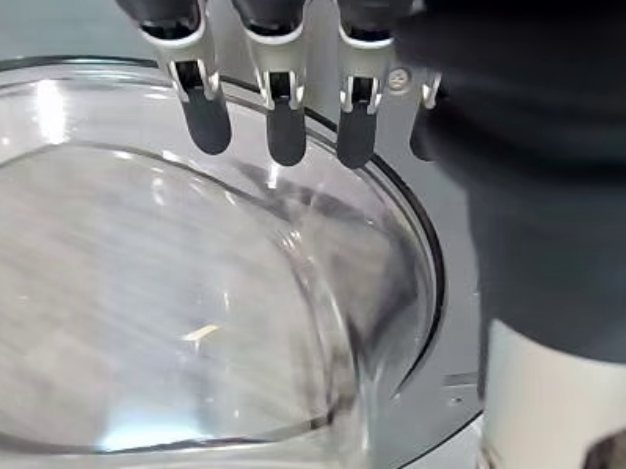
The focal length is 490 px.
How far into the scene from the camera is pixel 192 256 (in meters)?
0.245

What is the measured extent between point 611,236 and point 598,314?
12 millimetres

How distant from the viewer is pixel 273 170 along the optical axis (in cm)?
23.7

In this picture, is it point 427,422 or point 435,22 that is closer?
point 435,22

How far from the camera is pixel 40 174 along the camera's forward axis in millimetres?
230

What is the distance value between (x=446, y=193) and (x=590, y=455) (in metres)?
0.199

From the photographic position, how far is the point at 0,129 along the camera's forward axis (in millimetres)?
215

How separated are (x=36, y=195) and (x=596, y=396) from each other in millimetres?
237

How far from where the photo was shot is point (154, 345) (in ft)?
0.829

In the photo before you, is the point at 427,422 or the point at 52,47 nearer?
the point at 52,47

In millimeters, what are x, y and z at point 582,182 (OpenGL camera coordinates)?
(30, 6, -53)

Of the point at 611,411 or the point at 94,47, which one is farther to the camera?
the point at 94,47

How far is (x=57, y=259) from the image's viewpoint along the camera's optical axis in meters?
0.238

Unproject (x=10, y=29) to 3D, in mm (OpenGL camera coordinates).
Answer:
(-110, 75, -191)

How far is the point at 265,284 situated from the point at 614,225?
20.8 cm

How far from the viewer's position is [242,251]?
0.805 feet

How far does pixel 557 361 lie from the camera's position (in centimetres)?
6.6
